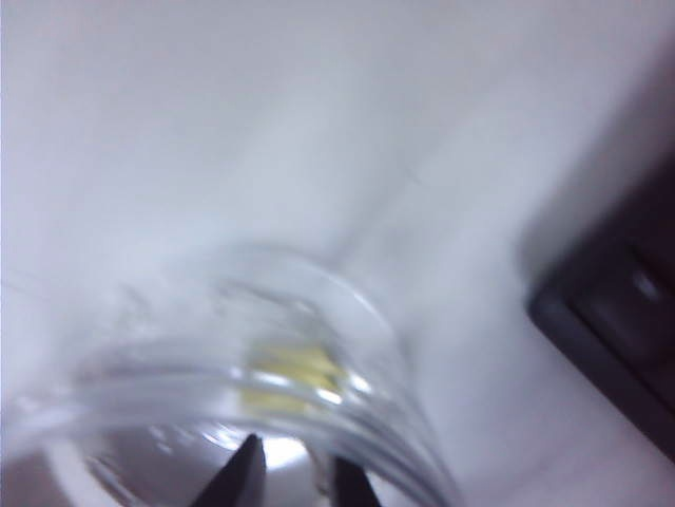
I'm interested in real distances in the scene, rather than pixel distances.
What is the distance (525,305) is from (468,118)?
0.182 feet

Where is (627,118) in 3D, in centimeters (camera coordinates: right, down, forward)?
(7.2, -3.5, 12.4)

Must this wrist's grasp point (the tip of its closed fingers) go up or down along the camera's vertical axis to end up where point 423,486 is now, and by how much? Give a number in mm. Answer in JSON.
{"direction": "down", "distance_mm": 34}

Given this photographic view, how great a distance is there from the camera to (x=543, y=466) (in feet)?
0.51

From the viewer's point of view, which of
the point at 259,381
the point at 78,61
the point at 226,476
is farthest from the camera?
the point at 259,381

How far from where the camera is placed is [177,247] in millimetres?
123

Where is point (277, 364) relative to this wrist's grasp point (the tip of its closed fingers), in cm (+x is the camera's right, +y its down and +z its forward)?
(-1.0, -0.7, 3.9)

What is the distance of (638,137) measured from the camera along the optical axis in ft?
0.41

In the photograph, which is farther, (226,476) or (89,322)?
(89,322)

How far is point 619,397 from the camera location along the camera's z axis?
131 mm

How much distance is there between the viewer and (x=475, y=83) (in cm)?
11.8

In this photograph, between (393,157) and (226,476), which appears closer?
(226,476)

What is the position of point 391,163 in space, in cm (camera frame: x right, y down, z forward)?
(1.2, -2.3, 12.2)

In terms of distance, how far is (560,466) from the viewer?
0.16 m

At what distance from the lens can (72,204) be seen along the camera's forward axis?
0.388ft

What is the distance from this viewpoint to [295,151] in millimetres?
119

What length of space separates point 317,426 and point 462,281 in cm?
5.8

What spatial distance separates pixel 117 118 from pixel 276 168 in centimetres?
3.8

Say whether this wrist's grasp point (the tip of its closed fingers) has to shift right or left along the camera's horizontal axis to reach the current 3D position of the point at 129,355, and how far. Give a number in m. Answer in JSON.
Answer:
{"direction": "left", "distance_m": 0.050}

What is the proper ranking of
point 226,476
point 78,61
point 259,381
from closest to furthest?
point 226,476 < point 78,61 < point 259,381

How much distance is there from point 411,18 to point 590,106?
2.00 inches

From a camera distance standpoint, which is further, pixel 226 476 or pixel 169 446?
pixel 169 446

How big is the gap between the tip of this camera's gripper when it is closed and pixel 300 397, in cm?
4.0

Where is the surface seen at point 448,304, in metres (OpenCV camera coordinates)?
(0.029, 0.014, 0.135)

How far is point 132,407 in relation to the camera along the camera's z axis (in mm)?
134

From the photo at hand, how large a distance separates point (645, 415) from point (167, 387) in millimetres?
132

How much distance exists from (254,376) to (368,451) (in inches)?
1.59
